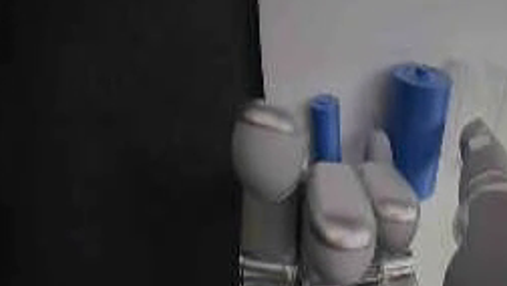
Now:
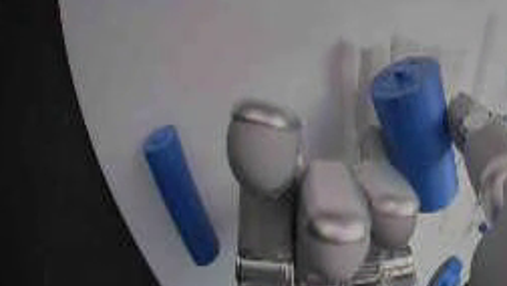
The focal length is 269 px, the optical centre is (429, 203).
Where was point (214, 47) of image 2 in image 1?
[367, 36]
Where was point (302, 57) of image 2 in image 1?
[423, 60]
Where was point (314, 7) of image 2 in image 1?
[436, 25]
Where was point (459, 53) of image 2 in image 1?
out of view
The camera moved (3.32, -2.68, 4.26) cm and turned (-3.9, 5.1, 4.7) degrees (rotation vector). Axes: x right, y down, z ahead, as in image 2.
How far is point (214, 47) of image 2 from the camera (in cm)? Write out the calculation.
In image 1: (367, 36)
Lens distortion: too large to triangulate
Depth by eye ≈ 7.7 cm
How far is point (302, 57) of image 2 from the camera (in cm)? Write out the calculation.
In image 1: (423, 60)
Lens distortion: too large to triangulate
Depth by eye ≈ 10.6 cm
